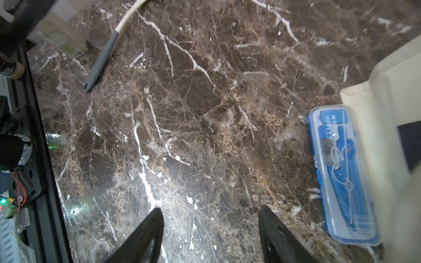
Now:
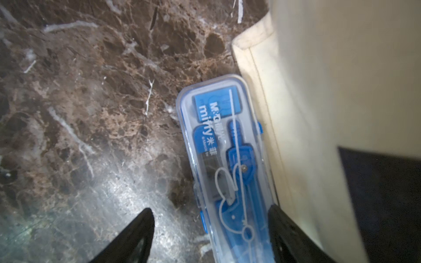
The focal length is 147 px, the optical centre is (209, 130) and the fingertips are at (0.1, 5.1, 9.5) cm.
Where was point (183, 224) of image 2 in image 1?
[300, 178]
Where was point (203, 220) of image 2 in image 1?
[318, 175]
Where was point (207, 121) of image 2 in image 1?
[329, 123]
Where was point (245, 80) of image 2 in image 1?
[349, 108]
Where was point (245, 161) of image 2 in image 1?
[349, 147]
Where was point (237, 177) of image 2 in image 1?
[344, 153]
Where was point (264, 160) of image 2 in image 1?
[360, 149]
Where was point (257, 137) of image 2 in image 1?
[356, 137]
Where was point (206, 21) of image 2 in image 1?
[325, 79]
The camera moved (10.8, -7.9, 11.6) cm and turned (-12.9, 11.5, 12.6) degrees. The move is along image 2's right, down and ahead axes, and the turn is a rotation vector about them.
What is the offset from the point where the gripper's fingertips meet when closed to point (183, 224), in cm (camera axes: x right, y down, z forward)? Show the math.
In image 1: (300, 178)
Lens distortion: small
Without the rotation = (300, 178) rotated by (12.9, -11.5, -12.6) degrees = (265, 126)
Disparity in y = 126 - 224 = -98 px
Pixels from centre = 126 - 130 = -4 px
Depth = (focal length * move down - pixels from centre * move ahead) / disparity = (147 * (-7.9) - (-4) * 11.6) / (-98) = (-1161.3 - (-46.4)) / (-98) = -1114.9 / (-98) = 11.4 cm
Right of the camera ≈ -2.0 cm
Down from the camera ≈ 6.8 cm
Offset = (right, down, depth) - fingertips = (-2.0, 6.8, 11.4) - (0.1, 5.1, 9.5) = (-2.1, 1.7, 1.9) cm
Would closing now pinch that exact spot? no
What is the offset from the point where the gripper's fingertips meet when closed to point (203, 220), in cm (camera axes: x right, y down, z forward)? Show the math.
In image 1: (318, 175)
Lens distortion: small
Without the rotation = (318, 175) rotated by (12.9, -11.5, -12.6) degrees = (279, 119)
Disparity in y = 119 - 220 = -101 px
Pixels from centre = 119 - 130 = -11 px
Depth = (focal length * move down - pixels from centre * move ahead) / disparity = (147 * (-7.9) - (-11) * 11.6) / (-101) = (-1161.3 - (-127.6)) / (-101) = -1033.7 / (-101) = 10.2 cm
Right of the camera ≈ -0.5 cm
Down from the camera ≈ 5.8 cm
Offset = (right, down, depth) - fingertips = (-0.5, 5.8, 10.2) - (0.1, 5.1, 9.5) = (-0.6, 0.7, 0.7) cm
Would closing now pinch that exact spot? yes
